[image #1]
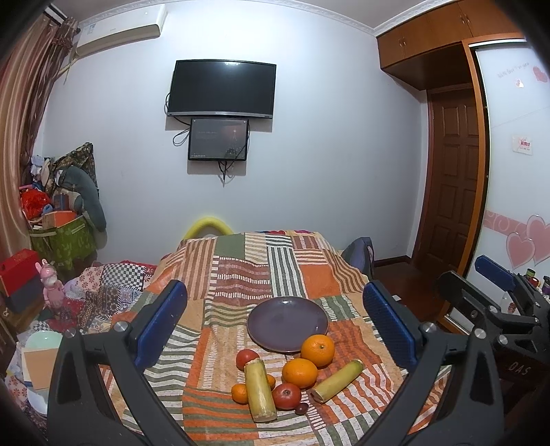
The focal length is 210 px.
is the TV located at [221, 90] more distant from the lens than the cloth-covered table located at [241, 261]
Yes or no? yes
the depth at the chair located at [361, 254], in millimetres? 1587 mm
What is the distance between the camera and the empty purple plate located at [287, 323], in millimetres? 470 mm
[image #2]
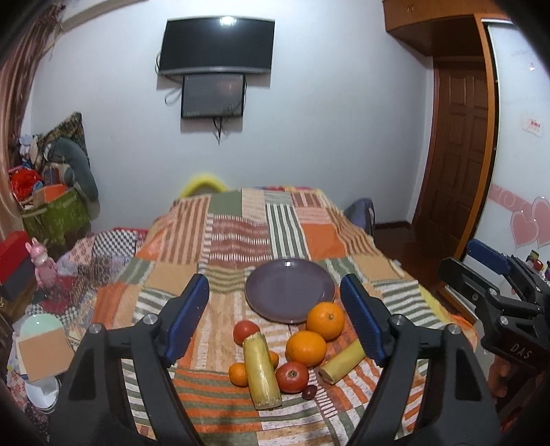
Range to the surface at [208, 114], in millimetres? 1119 mm
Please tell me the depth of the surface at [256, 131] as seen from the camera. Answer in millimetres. 1322 mm
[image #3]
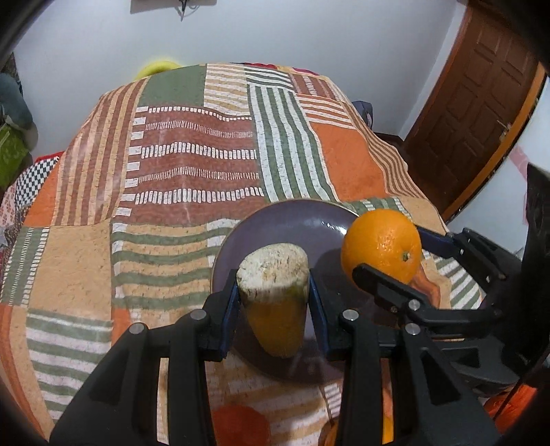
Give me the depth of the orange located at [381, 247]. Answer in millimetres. 124 mm
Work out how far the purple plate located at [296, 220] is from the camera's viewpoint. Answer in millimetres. 227 mm
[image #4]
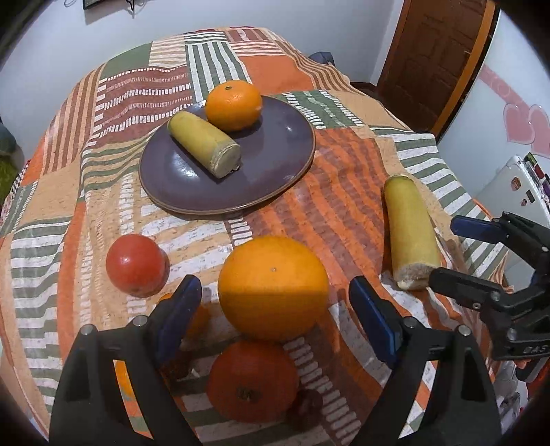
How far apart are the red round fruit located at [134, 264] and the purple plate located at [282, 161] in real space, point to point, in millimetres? 156 mm
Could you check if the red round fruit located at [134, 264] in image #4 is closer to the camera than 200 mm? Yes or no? yes
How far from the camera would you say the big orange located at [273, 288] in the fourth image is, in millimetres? 99 mm
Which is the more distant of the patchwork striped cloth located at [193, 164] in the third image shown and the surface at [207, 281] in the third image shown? the patchwork striped cloth located at [193, 164] in the third image shown
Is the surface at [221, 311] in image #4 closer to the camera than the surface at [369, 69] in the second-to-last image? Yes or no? yes
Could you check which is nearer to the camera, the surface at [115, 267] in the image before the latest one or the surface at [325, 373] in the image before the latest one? the surface at [325, 373] in the image before the latest one
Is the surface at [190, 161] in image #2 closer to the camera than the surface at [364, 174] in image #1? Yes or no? yes
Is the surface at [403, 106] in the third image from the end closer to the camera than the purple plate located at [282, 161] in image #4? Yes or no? no
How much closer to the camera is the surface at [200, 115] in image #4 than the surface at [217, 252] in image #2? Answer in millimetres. 324 mm
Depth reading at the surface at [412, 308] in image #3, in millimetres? 86 mm
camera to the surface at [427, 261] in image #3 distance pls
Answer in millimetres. 241 mm
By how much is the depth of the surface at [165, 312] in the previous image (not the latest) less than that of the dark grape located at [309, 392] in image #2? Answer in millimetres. 50 mm
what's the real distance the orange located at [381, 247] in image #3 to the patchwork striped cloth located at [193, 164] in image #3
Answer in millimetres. 235 mm
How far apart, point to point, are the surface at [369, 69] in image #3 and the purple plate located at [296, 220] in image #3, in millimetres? 1518 mm
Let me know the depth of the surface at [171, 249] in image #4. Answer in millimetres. 152 mm
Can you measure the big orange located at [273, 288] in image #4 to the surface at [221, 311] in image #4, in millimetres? 52 mm
